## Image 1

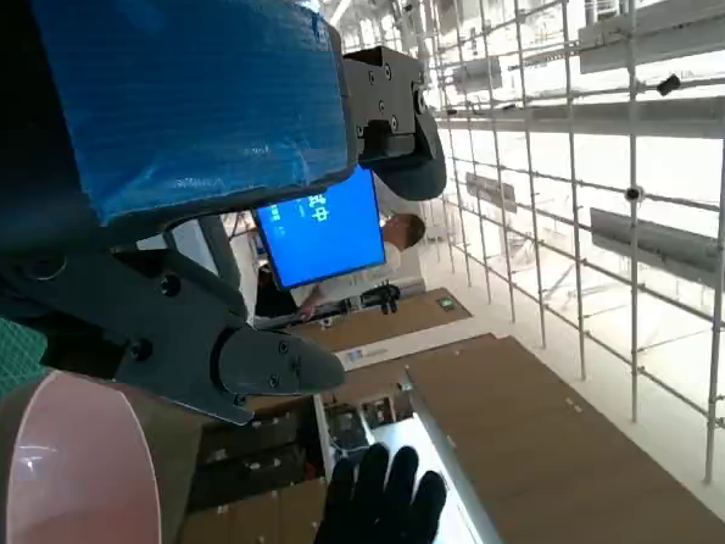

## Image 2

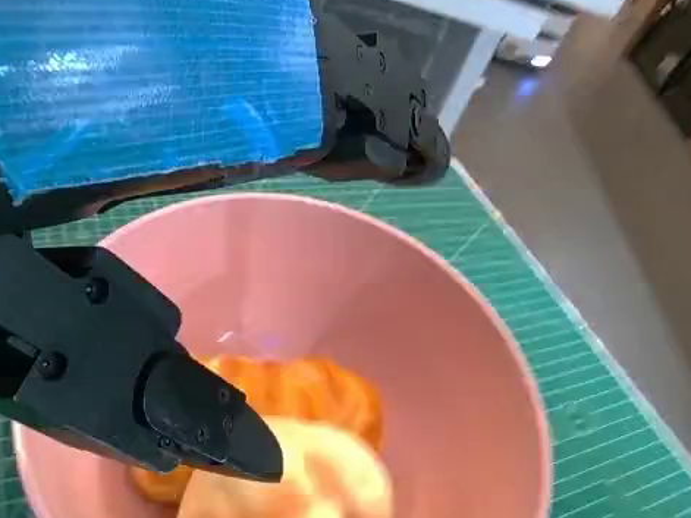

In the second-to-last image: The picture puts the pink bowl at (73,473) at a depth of 29.6 cm.
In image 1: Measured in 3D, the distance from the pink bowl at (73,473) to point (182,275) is 29.2 cm.
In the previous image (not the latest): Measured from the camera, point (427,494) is 35.7 cm away.
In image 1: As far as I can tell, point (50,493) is 28.4 cm from the camera.
